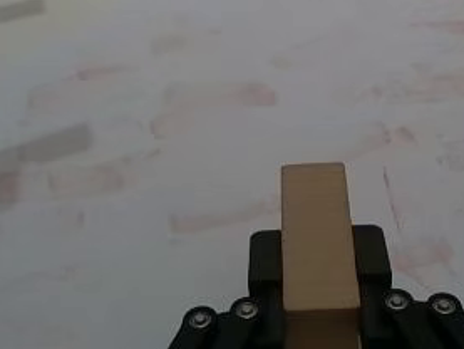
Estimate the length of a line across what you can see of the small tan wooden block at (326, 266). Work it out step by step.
Real span ≈ 1.7 cm
Edge pixels: (284, 268), (354, 266)
Span in the image = √((354 − 284)² + (268 − 266)²) = 70 px
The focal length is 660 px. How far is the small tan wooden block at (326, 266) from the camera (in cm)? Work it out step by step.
Distance from the camera = focal length × real span / span in the image = 660 × 1.7 / 70 = 16.0 cm
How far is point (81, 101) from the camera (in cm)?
24.0
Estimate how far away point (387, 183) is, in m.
0.217
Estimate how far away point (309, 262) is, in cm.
16.2
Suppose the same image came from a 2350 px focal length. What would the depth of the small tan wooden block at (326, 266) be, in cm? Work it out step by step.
Distance from the camera = focal length × real span / span in the image = 2350 × 1.7 / 70 = 57.1 cm
